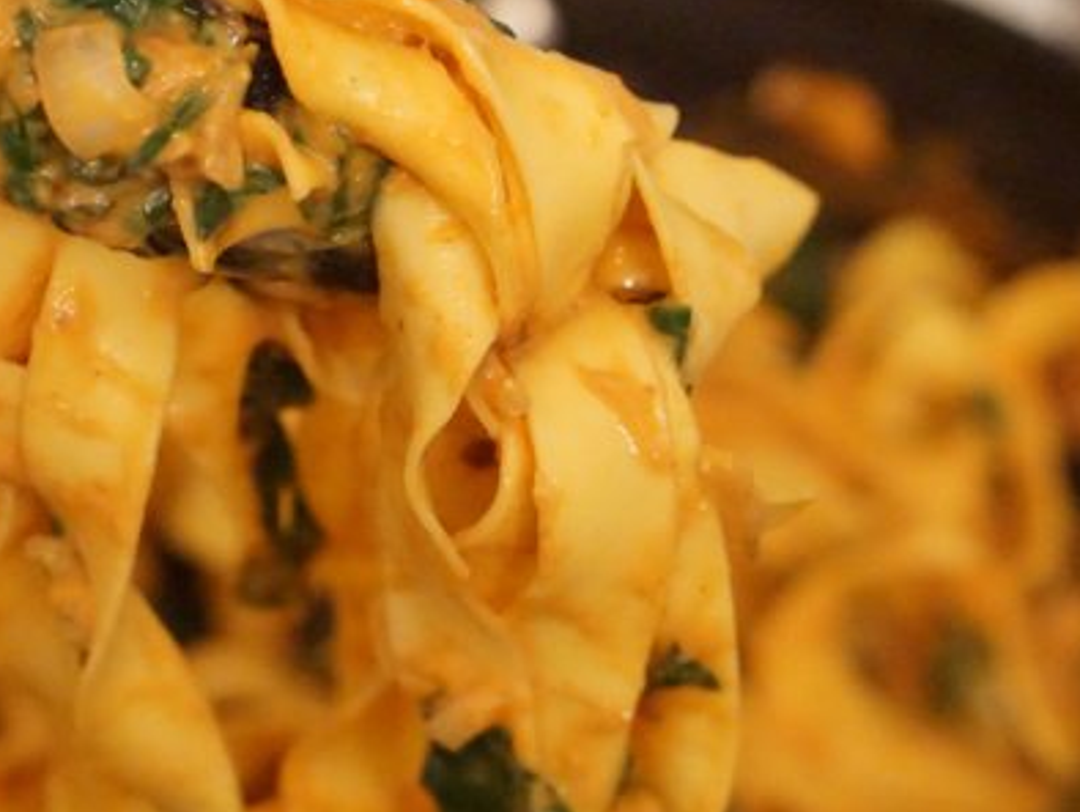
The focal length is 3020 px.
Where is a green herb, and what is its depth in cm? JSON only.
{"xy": [275, 475], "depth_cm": 31.8}
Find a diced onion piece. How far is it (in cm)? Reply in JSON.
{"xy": [91, 91], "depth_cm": 26.2}
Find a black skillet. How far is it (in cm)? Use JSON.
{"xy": [612, 20], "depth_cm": 46.2}
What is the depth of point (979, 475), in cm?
42.5
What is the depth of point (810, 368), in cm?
44.5
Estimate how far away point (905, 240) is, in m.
0.451
